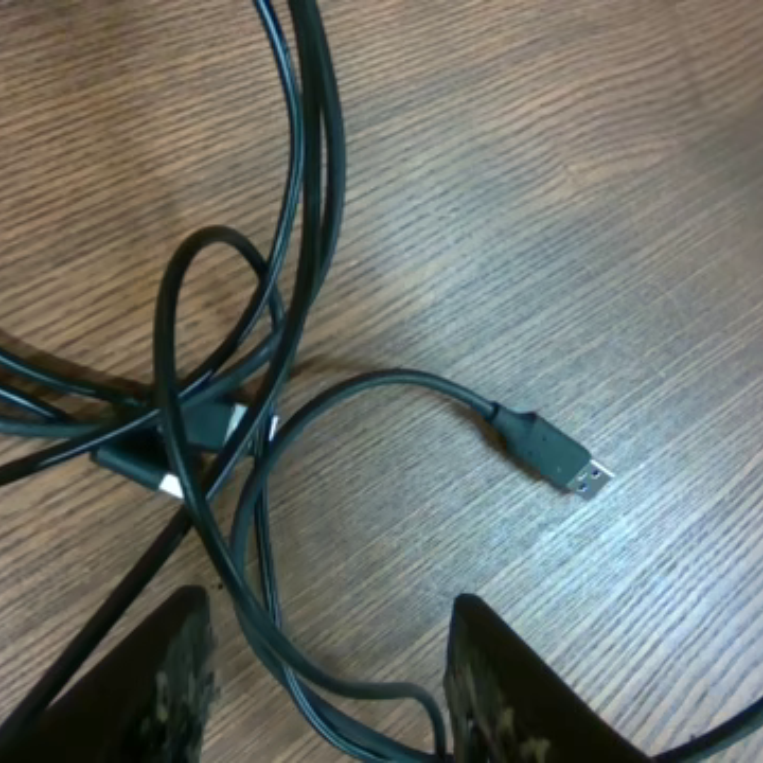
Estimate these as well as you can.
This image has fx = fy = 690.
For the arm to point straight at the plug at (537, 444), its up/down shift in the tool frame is 3.5 cm down.
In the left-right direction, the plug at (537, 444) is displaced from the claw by 6.1 cm right.
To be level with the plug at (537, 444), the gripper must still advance 10.7 cm.
